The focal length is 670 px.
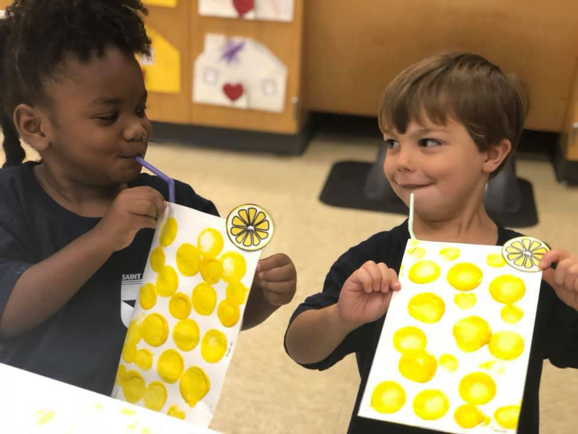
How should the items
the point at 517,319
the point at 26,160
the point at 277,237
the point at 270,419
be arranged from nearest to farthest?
the point at 517,319 → the point at 26,160 → the point at 270,419 → the point at 277,237

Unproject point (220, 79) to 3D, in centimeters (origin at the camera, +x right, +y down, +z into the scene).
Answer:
(-21, -41, 202)

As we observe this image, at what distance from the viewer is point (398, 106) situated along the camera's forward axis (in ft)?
2.12

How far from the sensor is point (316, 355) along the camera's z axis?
67 centimetres

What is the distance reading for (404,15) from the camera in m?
1.62

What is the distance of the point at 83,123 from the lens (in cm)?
65

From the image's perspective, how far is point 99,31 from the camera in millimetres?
648

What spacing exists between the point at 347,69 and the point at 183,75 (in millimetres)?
511

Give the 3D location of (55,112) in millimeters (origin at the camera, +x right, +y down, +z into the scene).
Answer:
(-230, -103, 661)

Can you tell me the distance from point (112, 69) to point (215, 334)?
27cm

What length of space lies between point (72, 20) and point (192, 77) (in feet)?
4.65

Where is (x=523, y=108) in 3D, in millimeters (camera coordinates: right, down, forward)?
(236, -109, 675)

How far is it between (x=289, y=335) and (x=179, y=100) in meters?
1.49

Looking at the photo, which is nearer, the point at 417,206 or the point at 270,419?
the point at 417,206

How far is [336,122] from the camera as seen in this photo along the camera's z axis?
224 centimetres

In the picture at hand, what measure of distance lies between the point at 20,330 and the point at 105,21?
0.31 metres

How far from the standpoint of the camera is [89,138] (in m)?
0.66

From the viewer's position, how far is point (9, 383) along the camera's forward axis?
23.7 inches

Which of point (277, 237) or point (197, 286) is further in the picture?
point (277, 237)

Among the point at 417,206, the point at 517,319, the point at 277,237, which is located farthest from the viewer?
the point at 277,237

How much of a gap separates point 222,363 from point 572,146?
5.31 ft

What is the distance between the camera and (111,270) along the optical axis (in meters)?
0.71

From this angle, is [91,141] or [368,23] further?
[368,23]
